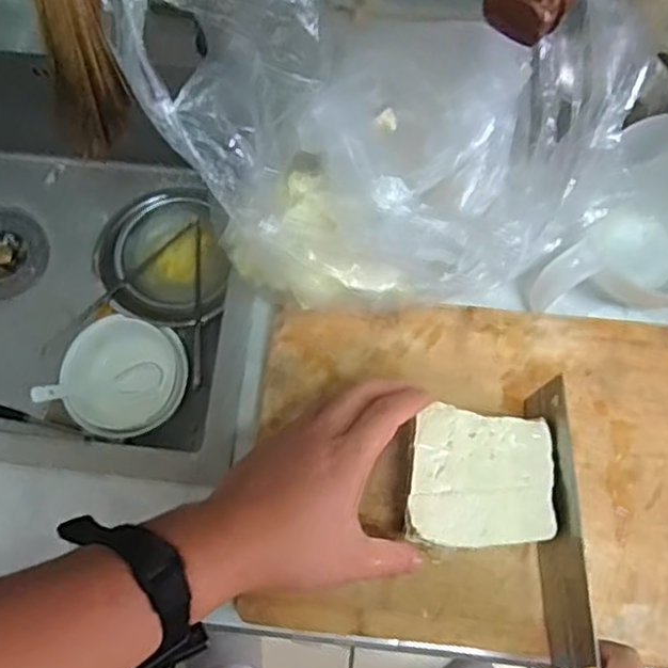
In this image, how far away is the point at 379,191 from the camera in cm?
46.9

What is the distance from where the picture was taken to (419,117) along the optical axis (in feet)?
1.734

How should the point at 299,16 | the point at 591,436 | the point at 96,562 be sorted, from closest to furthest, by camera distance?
the point at 96,562
the point at 299,16
the point at 591,436

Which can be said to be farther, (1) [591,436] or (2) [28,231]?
(2) [28,231]

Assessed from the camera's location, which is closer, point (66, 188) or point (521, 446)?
point (521, 446)

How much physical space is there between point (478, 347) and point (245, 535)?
0.252 m

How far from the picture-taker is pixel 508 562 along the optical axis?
1.787 ft

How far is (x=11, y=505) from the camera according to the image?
0.592 meters

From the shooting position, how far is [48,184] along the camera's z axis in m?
0.875

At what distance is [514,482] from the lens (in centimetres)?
49.8

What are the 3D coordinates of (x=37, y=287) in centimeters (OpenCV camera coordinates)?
(-33.7, -5.3, 84.5)

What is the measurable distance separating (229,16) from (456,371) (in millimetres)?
305

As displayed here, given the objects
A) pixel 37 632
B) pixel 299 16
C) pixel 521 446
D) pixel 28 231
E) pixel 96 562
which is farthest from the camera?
pixel 28 231

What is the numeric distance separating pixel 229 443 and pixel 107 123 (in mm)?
307

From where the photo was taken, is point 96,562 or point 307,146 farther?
point 307,146

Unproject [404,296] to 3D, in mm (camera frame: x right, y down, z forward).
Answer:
(57, -30, 586)

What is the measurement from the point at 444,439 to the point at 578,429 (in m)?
0.124

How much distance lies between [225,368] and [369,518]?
17.3 centimetres

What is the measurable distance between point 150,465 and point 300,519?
0.688ft

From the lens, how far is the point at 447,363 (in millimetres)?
583

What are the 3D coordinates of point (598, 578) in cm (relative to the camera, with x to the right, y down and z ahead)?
(19.4, 17.9, 53.4)

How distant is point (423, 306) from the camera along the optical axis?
1.933ft

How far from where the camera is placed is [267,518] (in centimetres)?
43.5
